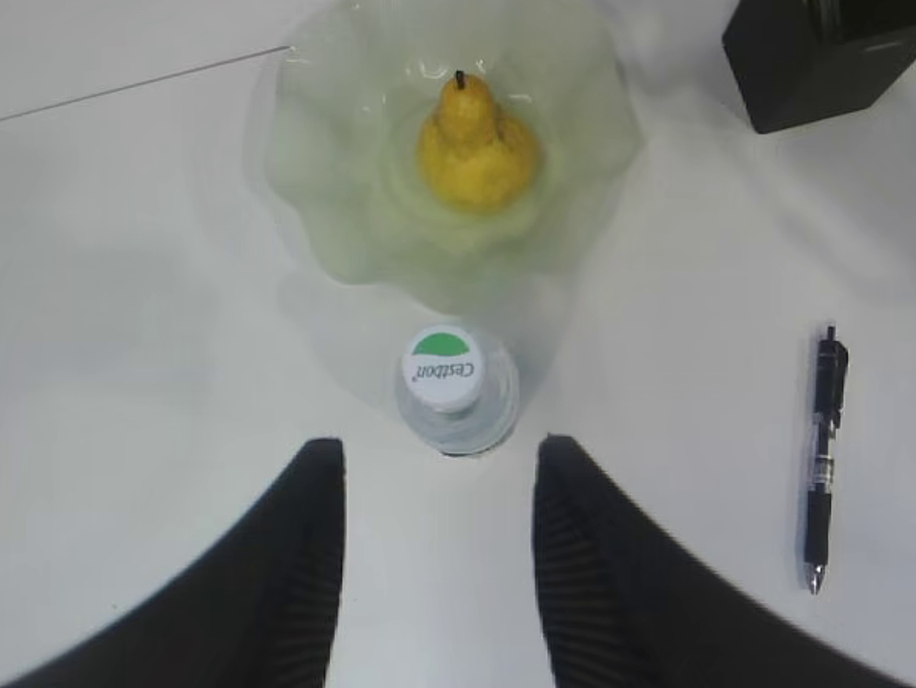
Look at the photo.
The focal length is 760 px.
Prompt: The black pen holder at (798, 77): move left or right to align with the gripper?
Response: left

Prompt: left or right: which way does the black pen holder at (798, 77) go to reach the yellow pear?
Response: left

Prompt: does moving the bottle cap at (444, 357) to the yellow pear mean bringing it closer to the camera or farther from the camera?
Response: farther

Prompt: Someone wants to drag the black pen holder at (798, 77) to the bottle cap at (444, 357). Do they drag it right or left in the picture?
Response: left

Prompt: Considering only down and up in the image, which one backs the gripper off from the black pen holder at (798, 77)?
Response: down

